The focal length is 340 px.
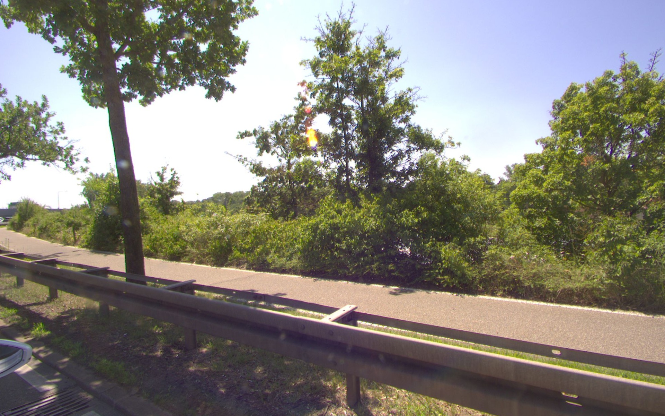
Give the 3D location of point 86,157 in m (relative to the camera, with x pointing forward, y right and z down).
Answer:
(13.97, -10.13, -2.22)

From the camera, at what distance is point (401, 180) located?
8.83 metres

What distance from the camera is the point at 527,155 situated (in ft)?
28.0

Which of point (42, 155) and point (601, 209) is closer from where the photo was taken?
point (601, 209)

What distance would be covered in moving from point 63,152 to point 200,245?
9.00m

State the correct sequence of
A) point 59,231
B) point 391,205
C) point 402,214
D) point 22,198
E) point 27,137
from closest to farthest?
point 402,214 < point 391,205 < point 27,137 < point 59,231 < point 22,198

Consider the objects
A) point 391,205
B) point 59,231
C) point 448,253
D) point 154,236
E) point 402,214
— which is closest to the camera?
point 448,253

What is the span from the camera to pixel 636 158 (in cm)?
658

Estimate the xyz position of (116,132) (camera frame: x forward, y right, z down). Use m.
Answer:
(5.34, -3.40, -1.24)

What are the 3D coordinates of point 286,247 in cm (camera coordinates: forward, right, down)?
(836, -115, 78)

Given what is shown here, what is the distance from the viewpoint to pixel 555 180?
750cm

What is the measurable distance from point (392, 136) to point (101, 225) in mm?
11549

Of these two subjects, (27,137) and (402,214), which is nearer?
(402,214)

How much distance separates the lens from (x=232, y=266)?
8616mm

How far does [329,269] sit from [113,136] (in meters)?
4.39

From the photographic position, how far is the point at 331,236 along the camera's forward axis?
7142mm

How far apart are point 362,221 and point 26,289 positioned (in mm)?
6519

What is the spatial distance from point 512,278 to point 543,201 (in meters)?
2.47

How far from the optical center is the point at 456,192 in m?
6.52

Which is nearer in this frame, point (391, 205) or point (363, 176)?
point (391, 205)

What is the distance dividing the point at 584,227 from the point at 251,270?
6.87m

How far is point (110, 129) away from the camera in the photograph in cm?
527

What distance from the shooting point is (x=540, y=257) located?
554cm
